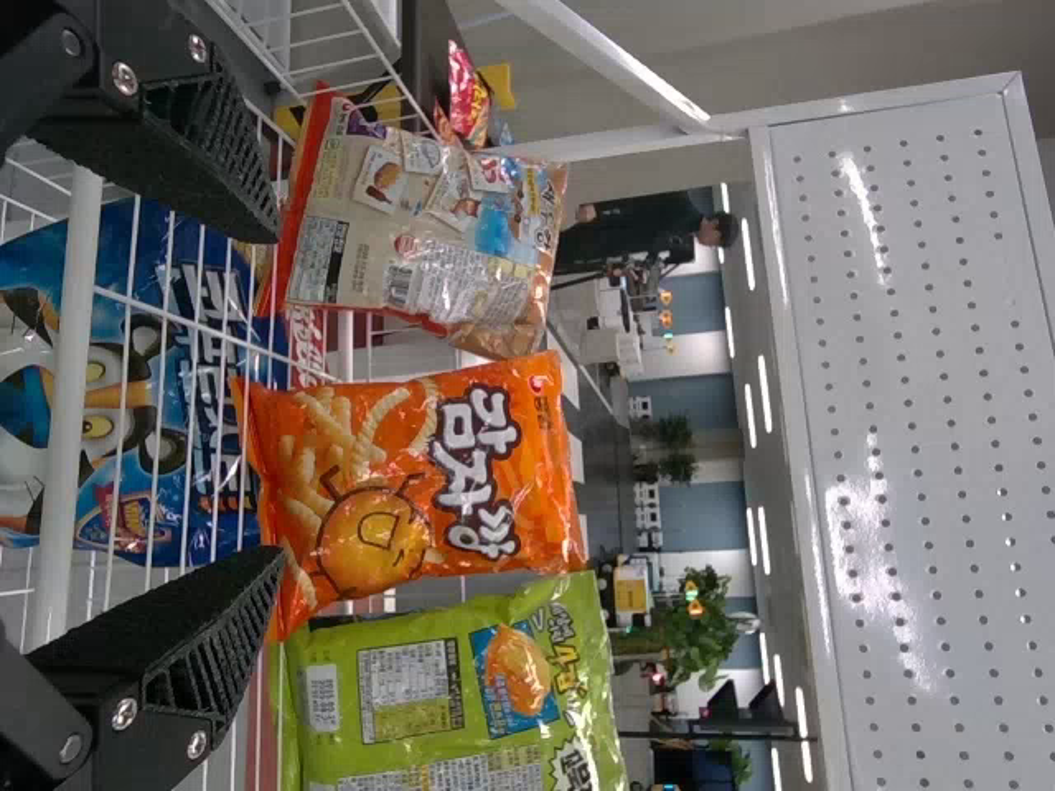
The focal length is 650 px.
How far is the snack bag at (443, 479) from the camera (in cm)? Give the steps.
Actual size ≈ 21.1 cm
Edge pixels: (260, 512), (567, 457)
Apparent size = √((567 - 260)² + (512 - 457)²) = 312 px
Distance from the camera = focal length × actual size / apparent size = 650 × 21.1 / 312 = 44.0 cm
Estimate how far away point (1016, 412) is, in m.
0.42
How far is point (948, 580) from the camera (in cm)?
41.6
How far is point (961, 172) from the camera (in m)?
0.46
